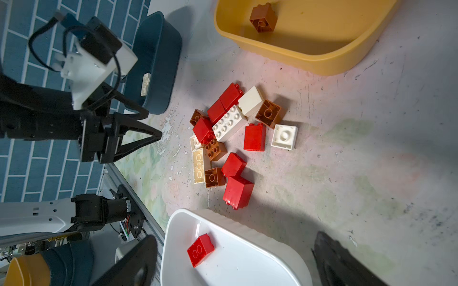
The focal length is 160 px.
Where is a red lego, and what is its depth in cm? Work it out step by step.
Location: (201, 248)
Endpoints: (190, 259), (210, 239)
Apparent size = √((210 − 190)² + (259 − 239)²) = 28 px
Real size ≈ 5.3 cm
Distance = focal length × real size / apparent size = 160 × 5.3 / 28 = 30.3 cm
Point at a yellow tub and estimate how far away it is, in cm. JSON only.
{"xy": [326, 33], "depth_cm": 22.8}
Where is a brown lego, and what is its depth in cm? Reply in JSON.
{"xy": [263, 18], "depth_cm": 25.9}
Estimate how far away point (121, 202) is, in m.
0.491
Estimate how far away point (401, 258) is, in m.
0.164
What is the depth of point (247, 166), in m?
0.282
